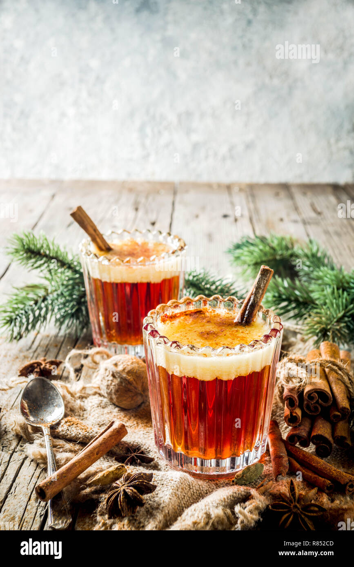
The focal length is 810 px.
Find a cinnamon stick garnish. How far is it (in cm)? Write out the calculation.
Position in the image: (80, 461)
Endpoints: (38, 497), (125, 426)
Size in pixels = √((125 − 38)² + (497 − 426)²) = 112 px
Physical size ≈ 6.5 cm
Depth = focal length × physical size ÷ size in pixels = 810 × 6.5 ÷ 112 = 47.0 cm
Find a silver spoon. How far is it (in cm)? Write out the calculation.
Position in the image: (43, 417)
Endpoints: (38, 376), (61, 528)
Size in pixels = √((61 − 38)² + (528 − 376)²) = 154 px
Physical size ≈ 9.8 cm
Depth = focal length × physical size ÷ size in pixels = 810 × 9.8 ÷ 154 = 51.5 cm
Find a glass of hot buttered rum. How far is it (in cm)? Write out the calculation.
Position in the image: (211, 382)
Endpoints: (208, 299), (212, 477)
Size in pixels = √((212 − 208)² + (477 − 299)²) = 178 px
Physical size ≈ 10.5 cm
Depth = focal length × physical size ÷ size in pixels = 810 × 10.5 ÷ 178 = 47.8 cm
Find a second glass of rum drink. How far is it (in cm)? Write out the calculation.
Position in the image: (129, 284)
Endpoints: (101, 346), (154, 231)
Size in pixels = √((154 − 101)² + (346 − 231)²) = 127 px
Physical size ≈ 9.3 cm
Depth = focal length × physical size ÷ size in pixels = 810 × 9.3 ÷ 127 = 59.3 cm
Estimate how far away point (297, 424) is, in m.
0.499
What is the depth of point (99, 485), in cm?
46.9
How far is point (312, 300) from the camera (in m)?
0.647
